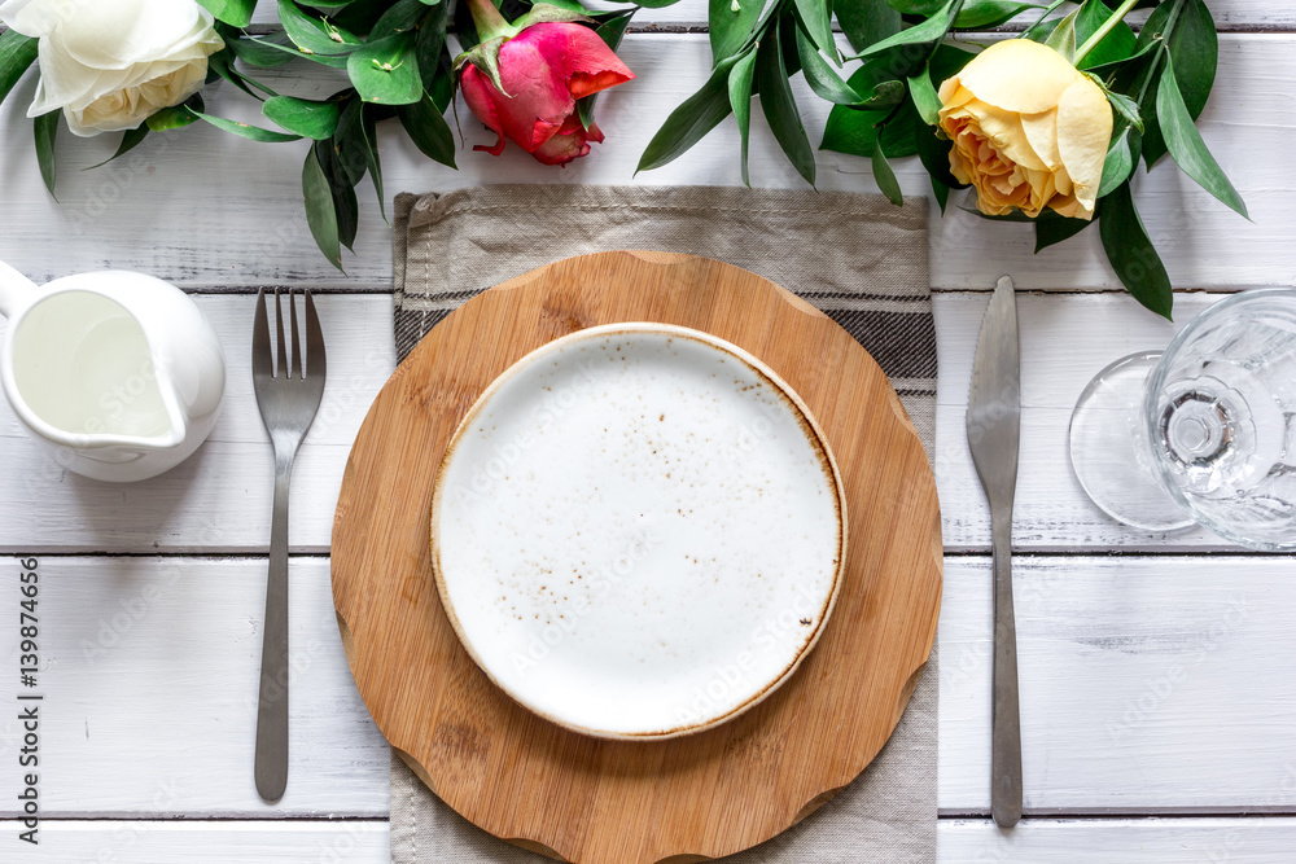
Can you tell if the metal knife is more than 300 millimeters away from the camera? Reply YES or NO.

YES.

In this picture, how far from the camera is point 726,476? No need to be exact.

421 millimeters.

How far back from the lens is the metal fork? No need to be exact.

433 millimeters.

the depth at the fork handle located at 276,650? No need to be exact.

424 millimeters.

distance from the knife handle located at 1003,687 to the metal fork located at 287,437? No need to be exact.

301 millimeters.

how far away is the metal knife located at 998,494 from the fork handle located at 276,650
No need to be exact.

291 millimeters.

